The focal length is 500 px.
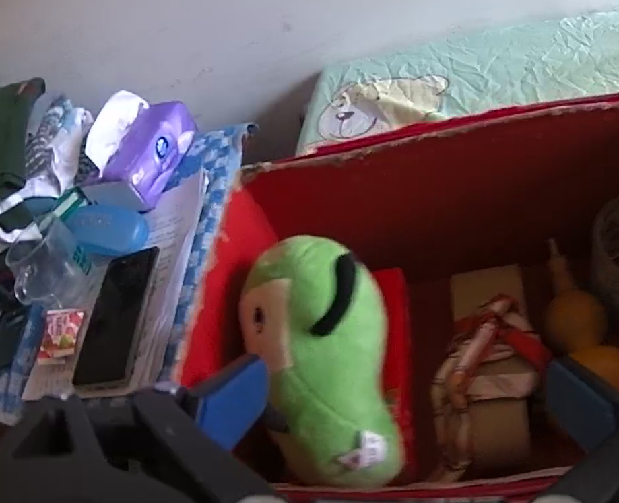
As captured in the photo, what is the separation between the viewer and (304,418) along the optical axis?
0.666 feet

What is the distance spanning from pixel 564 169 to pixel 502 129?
0.046m

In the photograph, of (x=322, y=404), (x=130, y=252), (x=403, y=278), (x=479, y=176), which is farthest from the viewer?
(x=130, y=252)

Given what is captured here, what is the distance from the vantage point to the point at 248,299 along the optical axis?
0.249 meters

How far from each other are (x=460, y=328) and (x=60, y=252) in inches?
17.19

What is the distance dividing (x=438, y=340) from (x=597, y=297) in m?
0.098

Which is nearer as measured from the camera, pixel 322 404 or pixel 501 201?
pixel 322 404

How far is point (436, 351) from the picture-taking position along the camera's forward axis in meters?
0.282

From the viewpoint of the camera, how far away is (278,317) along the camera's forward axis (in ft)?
0.747

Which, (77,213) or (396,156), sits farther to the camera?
(77,213)

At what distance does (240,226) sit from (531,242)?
179mm

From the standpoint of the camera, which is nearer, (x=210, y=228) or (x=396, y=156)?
(x=396, y=156)

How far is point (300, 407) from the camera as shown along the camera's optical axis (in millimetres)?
206

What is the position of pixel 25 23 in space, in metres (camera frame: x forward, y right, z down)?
(0.634, -0.461, -0.339)

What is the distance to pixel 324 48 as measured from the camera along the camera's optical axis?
2.082 feet

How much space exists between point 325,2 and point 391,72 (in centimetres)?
13.1

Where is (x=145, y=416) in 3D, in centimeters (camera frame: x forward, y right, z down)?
(8.9, -3.2, 3.1)

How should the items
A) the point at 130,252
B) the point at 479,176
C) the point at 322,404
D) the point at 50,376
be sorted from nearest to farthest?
the point at 322,404 < the point at 479,176 < the point at 50,376 < the point at 130,252

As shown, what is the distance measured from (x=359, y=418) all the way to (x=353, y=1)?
1.773 ft

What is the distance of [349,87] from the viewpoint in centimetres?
58.2

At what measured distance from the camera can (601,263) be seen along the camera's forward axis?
0.798 feet

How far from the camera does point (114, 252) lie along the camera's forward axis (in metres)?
0.538

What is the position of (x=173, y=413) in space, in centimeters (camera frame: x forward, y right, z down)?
(9.1, -2.7, 3.1)
